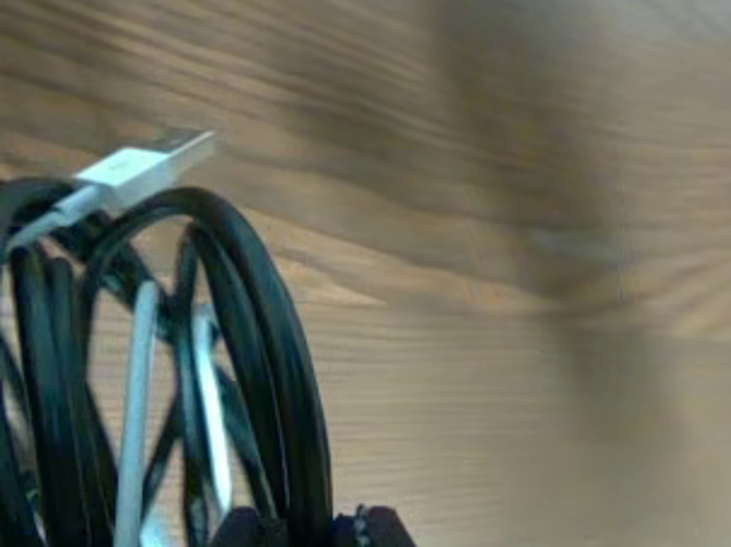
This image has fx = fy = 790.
the surface at (165, 119) vs the surface at (341, 473) nearer camera	The surface at (165, 119)
the surface at (558, 44) vs the surface at (674, 345) nearer camera	The surface at (558, 44)
the surface at (633, 401) vs the surface at (310, 442) nearer camera	The surface at (310, 442)
